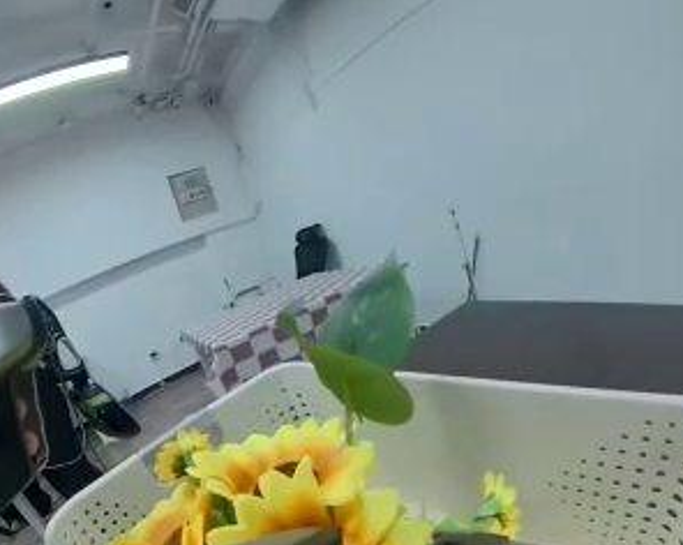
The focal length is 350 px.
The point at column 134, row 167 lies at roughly 365 centimeters from the camera.
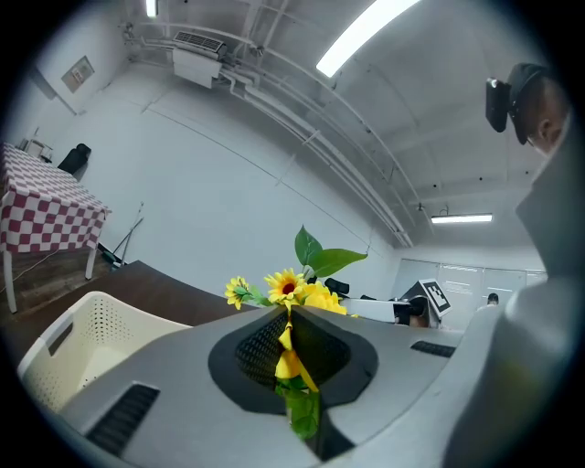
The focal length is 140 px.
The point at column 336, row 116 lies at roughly 193 centimeters from the camera.
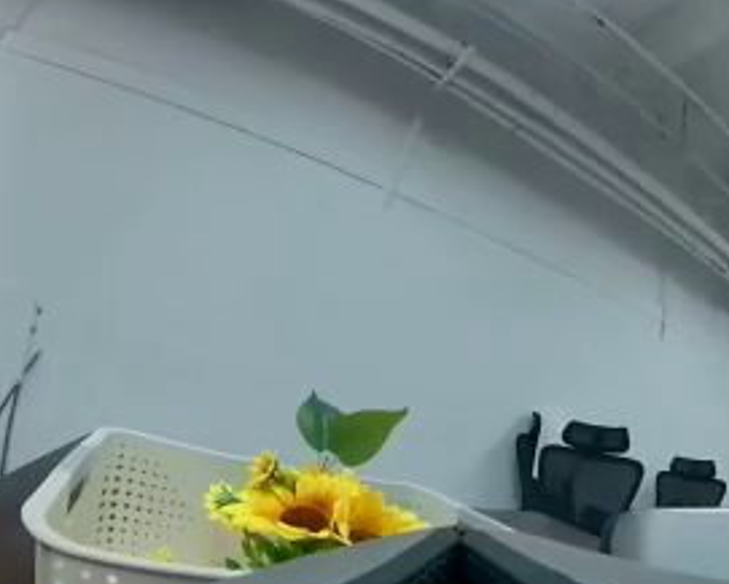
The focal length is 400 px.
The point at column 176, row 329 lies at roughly 188 centimeters from the camera.
